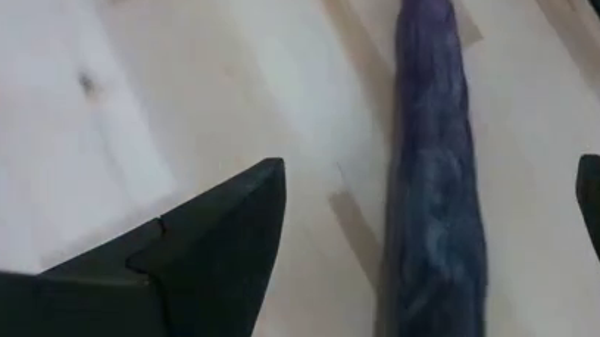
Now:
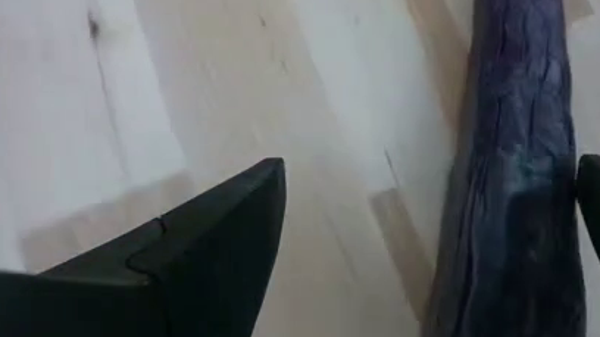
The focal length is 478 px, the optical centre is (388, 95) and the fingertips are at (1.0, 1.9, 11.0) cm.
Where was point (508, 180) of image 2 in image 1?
[427, 170]
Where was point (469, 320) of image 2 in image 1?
[411, 279]
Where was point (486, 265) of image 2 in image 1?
[417, 234]
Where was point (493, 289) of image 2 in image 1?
[423, 250]
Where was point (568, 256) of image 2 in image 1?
[472, 221]
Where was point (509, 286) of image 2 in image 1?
[434, 246]
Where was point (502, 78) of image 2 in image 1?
[418, 95]
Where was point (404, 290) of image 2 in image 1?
[359, 264]
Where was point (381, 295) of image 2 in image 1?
[343, 271]
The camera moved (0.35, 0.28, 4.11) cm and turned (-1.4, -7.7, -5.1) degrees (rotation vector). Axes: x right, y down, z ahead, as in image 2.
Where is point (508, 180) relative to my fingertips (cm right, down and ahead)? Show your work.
Match in image 1: (427, 170)
Lens distortion: small
Corrected for the turn = (427, 170) rotated by (1.4, 7.7, 5.1) degrees = (486, 166)
Shift in x = 486 - 508 = -22 px
Pixels from centre = 486 - 388 = 98 px
Depth = (focal length * move right - pixels from centre * move ahead) / shift = (478 * 0.35 - 98 * 4.11) / (-22) = (167.3 - 402.78) / (-22) = -235.48 / (-22) = 10.7 cm
Right of the camera = (x - centre x) * depth / focal length = (508 - 388) * 10.7 / 478 = 2.7 cm
Down from the camera = (y - centre y) * depth / focal length = (180 - 95) * 10.7 / 478 = 1.9 cm
From the fingertips = (right, down, depth) - fingertips = (2.7, 1.9, 10.7) - (1.0, 1.9, 11.0) = (1.7, 0.0, -0.3) cm
Between the fingers? yes
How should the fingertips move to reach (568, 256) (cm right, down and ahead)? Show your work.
Match in image 1: (472, 221)
Lens distortion: small
Corrected for the turn = (472, 221) rotated by (1.4, 7.7, 5.1) degrees = (528, 222)
Shift in x = 528 - 568 = -40 px
Pixels from centre = 528 - 388 = 140 px
Depth = (focal length * move right - pixels from centre * move ahead) / shift = (478 * 0.35 - 140 * 4.11) / (-40) = (167.3 - 575.4) / (-40) = -408.1 / (-40) = 10.2 cm
Right of the camera = (x - centre x) * depth / focal length = (568 - 388) * 10.2 / 478 = 3.8 cm
Down from the camera = (y - centre y) * depth / focal length = (256 - 95) * 10.2 / 478 = 3.4 cm
From the fingertips = (right, down, depth) - fingertips = (3.8, 3.4, 10.2) - (1.0, 1.9, 11.0) = (2.8, 1.5, -0.8) cm
Between the fingers? maybe
